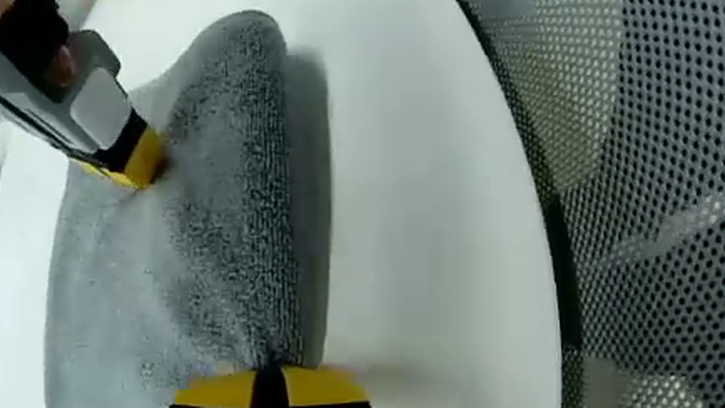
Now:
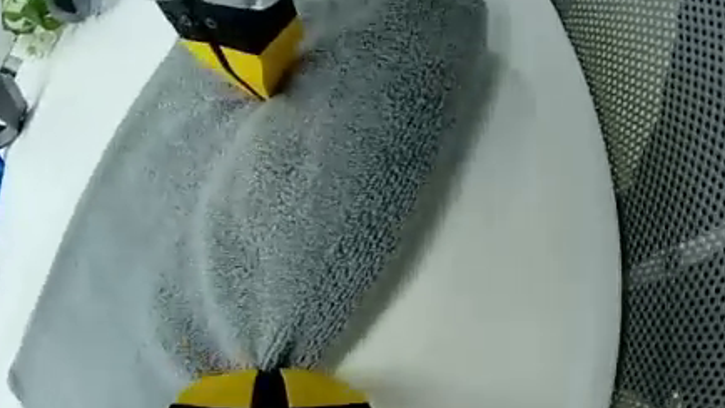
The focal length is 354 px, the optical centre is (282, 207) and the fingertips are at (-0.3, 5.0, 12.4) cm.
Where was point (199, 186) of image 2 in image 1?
[130, 269]
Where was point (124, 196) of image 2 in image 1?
[77, 304]
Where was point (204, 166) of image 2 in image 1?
[128, 253]
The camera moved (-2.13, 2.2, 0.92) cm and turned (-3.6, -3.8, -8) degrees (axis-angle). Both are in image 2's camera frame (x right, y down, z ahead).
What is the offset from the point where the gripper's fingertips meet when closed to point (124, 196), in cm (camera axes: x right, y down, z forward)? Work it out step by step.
Same point in image 1: (77, 304)
Lens distortion: too large to triangulate
Depth ≈ 19.1 cm
Right of the camera ≈ -9.2 cm
Down from the camera ≈ -0.6 cm
From the fingertips = (right, down, depth) - fingertips = (-9.2, -0.6, 19.1) - (-0.3, 5.0, 12.4) = (-8.9, -5.6, 6.7) cm
Between the fingers? no
